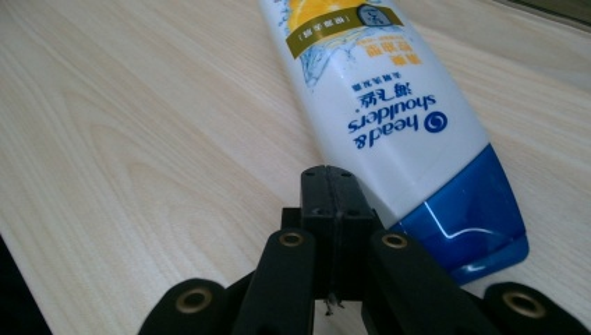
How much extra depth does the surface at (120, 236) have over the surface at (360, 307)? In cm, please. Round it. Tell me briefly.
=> About 5 cm further away.
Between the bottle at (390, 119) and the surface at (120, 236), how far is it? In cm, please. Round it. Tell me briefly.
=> The distance is about 13 cm.
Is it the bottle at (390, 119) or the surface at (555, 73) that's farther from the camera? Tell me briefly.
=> It's the surface at (555, 73).
